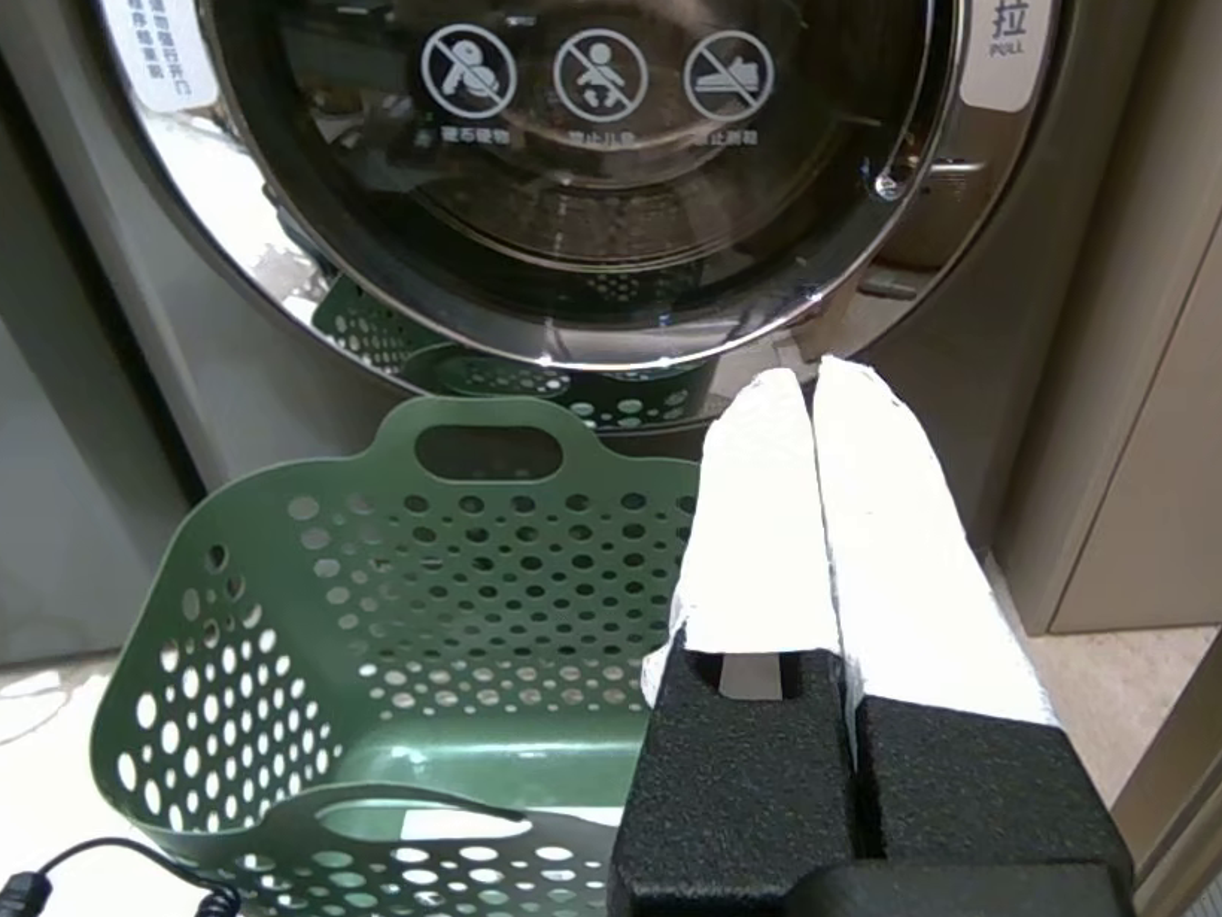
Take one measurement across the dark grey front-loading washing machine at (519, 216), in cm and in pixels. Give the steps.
Actual span: about 65.7 cm
Edge pixels: (84, 216), (1085, 216)
Span in the image = 1085 - 84 = 1001 px
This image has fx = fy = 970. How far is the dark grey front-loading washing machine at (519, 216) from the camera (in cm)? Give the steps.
Distance = focal length * actual span / span in the image = 970 * 65.7 / 1001 = 63.7 cm
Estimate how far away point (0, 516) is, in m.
0.758
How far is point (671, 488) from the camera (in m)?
0.689
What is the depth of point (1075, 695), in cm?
91.8
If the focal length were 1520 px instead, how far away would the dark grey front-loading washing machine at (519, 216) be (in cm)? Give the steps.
Distance = focal length * actual span / span in the image = 1520 * 65.7 / 1001 = 99.8 cm
